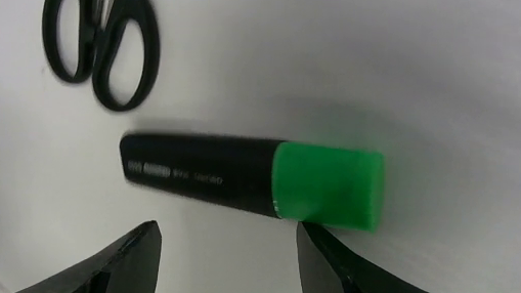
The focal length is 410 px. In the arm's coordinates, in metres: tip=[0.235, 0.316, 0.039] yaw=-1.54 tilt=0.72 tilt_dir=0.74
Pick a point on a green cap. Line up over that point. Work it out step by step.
Green cap: pixel (323, 185)
Where the gripper would land: (249, 212)
Offset right in the picture ≈ 0.037 m
Offset up in the picture ≈ 0.024 m
Picture right, in the arm's axes = (cos(yaw), sin(yaw)) = (cos(-1.54), sin(-1.54)) = (0.031, -1.000)
Picture up, in the arm's axes = (-sin(yaw), cos(yaw)) = (1.000, 0.031)
Move = offset right × picture right + offset up × picture up = 0.037 × (0.031, -1.000) + 0.024 × (1.000, 0.031) = (0.025, -0.036) m
Target = tip + move = (0.235, 0.316) + (0.025, -0.036) = (0.260, 0.280) m
Distance to move = √(0.025² + (-0.036)²) = 0.044 m
Lined up to begin with (within 0.02 m)? 0.044 ≥ 0.02, so no
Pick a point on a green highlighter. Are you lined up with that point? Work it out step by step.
Green highlighter: pixel (268, 177)
Where the gripper would land: (249, 212)
Offset right in the picture ≈ 0.018 m
Offset up in the picture ≈ 0.023 m
Picture right, in the arm's axes = (cos(yaw), sin(yaw)) = (cos(-1.54), sin(-1.54)) = (0.031, -1.000)
Picture up, in the arm's axes = (-sin(yaw), cos(yaw)) = (1.000, 0.031)
Move = offset right × picture right + offset up × picture up = 0.018 × (0.031, -1.000) + 0.023 × (1.000, 0.031) = (0.024, -0.017) m
Target = tip + move = (0.235, 0.316) + (0.024, -0.017) = (0.259, 0.299) m
Distance to move = √(0.024² + (-0.017)²) = 0.029 m
Lined up (within 0.02 m)? 0.029 ≥ 0.02, so no
